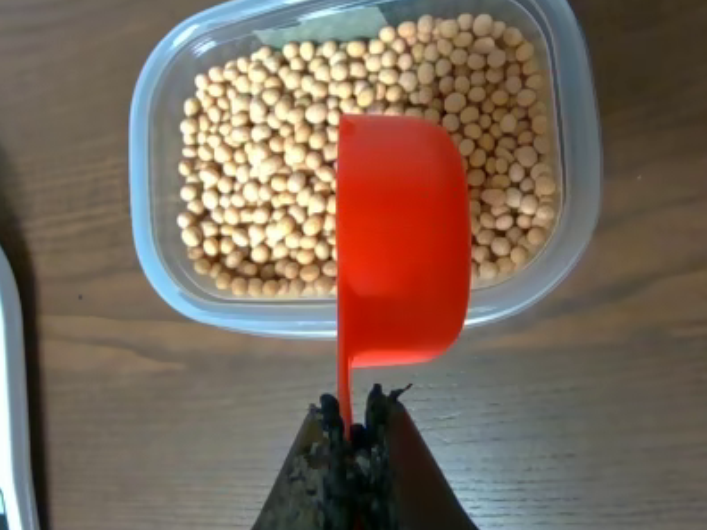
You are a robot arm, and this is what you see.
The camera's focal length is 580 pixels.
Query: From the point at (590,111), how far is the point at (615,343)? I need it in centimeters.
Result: 10.0 cm.
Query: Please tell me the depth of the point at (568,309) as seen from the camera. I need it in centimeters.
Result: 23.3 cm.
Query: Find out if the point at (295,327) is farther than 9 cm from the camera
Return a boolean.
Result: True
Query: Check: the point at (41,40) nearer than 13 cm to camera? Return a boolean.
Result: False
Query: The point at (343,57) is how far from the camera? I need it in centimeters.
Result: 20.8 cm.
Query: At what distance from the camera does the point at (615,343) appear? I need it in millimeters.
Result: 227 mm.
